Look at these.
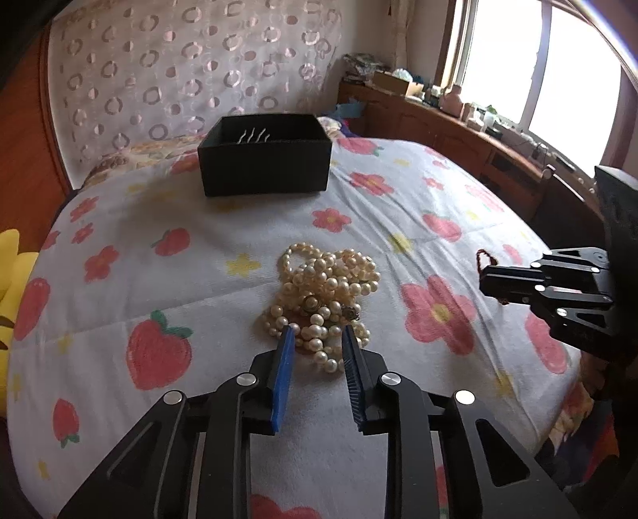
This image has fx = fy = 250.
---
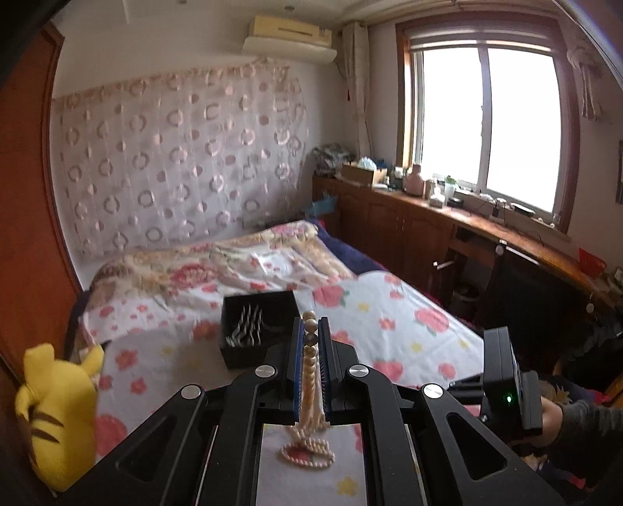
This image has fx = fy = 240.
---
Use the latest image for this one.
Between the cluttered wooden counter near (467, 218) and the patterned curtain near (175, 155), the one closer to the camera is the cluttered wooden counter.
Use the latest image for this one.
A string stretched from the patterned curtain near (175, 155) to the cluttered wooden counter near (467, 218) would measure 85.4 in.
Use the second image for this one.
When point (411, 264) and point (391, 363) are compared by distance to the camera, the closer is point (391, 363).
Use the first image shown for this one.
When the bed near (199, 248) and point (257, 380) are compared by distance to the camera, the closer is point (257, 380).
